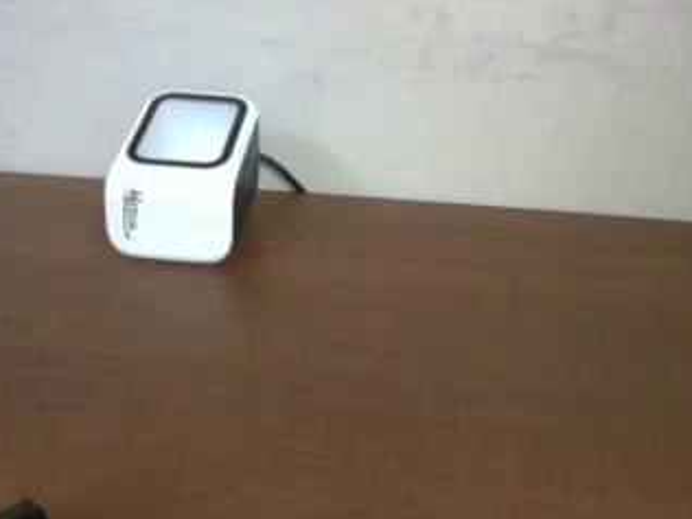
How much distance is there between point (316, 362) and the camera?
0.413 m

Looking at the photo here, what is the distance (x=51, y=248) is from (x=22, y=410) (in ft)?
0.616

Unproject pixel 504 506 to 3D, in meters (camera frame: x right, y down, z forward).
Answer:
(0.073, 0.113, 0.316)

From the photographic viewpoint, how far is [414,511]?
12.33 inches

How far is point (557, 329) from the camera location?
0.450 m

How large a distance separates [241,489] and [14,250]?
0.980 feet

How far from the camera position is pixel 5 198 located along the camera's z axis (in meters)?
0.611

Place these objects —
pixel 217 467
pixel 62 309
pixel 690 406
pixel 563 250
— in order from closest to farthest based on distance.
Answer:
pixel 217 467 → pixel 690 406 → pixel 62 309 → pixel 563 250

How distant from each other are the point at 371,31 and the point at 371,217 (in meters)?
0.151

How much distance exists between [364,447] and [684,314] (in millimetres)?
261

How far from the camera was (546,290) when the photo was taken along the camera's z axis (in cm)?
49.5

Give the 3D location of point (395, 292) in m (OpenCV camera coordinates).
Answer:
(0.035, 0.023, 0.489)

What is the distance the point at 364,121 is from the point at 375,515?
38.4 cm

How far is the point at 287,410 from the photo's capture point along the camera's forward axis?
37.4cm

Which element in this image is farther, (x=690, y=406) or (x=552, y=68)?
(x=552, y=68)

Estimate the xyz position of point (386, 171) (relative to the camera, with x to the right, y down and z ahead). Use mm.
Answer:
(38, -78, 638)

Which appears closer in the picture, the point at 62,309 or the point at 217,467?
the point at 217,467

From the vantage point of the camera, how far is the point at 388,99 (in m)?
0.607

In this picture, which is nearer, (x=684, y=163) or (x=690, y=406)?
(x=690, y=406)

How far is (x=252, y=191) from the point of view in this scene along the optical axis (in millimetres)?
566

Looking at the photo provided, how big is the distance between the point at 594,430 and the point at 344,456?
0.436ft

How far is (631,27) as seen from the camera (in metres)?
0.561

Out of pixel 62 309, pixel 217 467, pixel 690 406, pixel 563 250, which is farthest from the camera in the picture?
pixel 563 250
